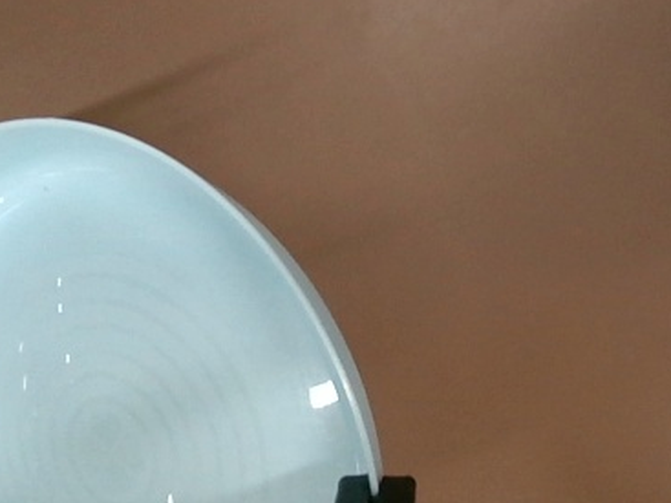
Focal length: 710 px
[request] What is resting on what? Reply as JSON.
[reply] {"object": "plate", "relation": "on", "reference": "brown surface"}
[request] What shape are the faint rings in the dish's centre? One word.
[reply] Circular
[request] I want the one farther from the camera, the surface at column 308, row 114 or the surface at column 293, row 478.
[reply] The surface at column 308, row 114.
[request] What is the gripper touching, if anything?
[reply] The gripper's dark fingertips are at the rim of a pale plate.
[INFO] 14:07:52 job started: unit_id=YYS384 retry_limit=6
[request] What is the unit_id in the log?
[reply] The unit_id in the log is YYS384.
[request] Measure how far the surface at column 308, row 114 and the plate @ column 92, row 403 are from each other. Use meters.
[reply] 0.393 m.
[request] Tell me: the surface at column 178, row 390 or the surface at column 331, row 297, which is nearer the camera?
[reply] The surface at column 178, row 390.
